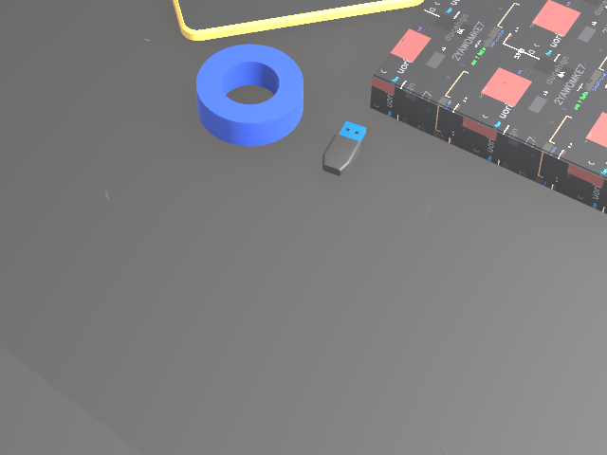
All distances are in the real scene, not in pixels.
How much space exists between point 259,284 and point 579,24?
24.1cm

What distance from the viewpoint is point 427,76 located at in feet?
3.027

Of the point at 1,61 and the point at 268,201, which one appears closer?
the point at 268,201

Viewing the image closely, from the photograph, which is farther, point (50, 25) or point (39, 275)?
point (50, 25)

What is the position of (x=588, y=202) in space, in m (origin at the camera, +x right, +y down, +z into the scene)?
(0.150, -0.013, 0.900)

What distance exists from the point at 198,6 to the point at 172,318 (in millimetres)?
213

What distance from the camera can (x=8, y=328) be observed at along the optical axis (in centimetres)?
84.7

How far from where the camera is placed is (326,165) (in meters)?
0.908

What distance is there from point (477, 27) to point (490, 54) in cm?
2.2

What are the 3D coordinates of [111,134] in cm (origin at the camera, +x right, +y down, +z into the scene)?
(-10.4, -5.1, 92.7)

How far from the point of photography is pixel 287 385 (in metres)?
0.829

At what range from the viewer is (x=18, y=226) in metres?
0.887

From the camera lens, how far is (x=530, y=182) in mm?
911

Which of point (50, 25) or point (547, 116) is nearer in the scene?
point (547, 116)

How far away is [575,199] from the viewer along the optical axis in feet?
2.967

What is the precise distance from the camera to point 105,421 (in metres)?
0.815

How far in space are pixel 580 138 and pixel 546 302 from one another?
94 mm
